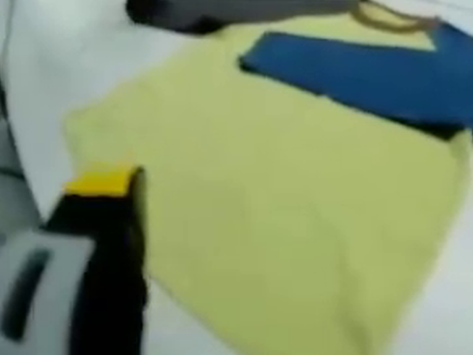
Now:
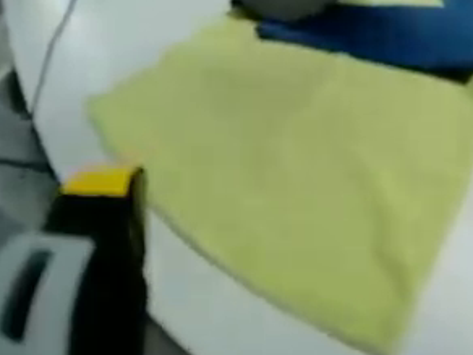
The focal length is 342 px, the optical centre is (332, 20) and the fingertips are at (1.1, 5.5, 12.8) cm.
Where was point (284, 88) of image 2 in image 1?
[261, 129]
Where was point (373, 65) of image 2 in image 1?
[355, 112]
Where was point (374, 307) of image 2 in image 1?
out of view
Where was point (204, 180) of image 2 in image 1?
[173, 218]
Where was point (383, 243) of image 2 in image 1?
[347, 306]
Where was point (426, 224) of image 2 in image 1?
[392, 293]
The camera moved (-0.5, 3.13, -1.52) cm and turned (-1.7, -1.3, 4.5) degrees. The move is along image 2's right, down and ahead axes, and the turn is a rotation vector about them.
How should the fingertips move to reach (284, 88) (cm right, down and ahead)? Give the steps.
In image 1: (261, 129)
Lens distortion: too large to triangulate
Depth ≈ 31.4 cm
Right of the camera ≈ -4.5 cm
Down from the camera ≈ 6.4 cm
Offset = (right, down, depth) − fingertips = (-4.5, 6.4, 31.4) − (1.1, 5.5, 12.8) = (-5.6, 0.9, 18.6) cm
Is that point where the fingertips would close? no
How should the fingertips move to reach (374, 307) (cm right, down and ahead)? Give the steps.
In image 1: out of view, so can't triangulate
Depth ≈ 13.5 cm
Right of the camera ≈ 2.3 cm
Down from the camera ≈ 15.5 cm
Offset = (right, down, depth) − fingertips = (2.3, 15.5, 13.5) − (1.1, 5.5, 12.8) = (1.2, 10.0, 0.7) cm
Is that point where the fingertips would close? no
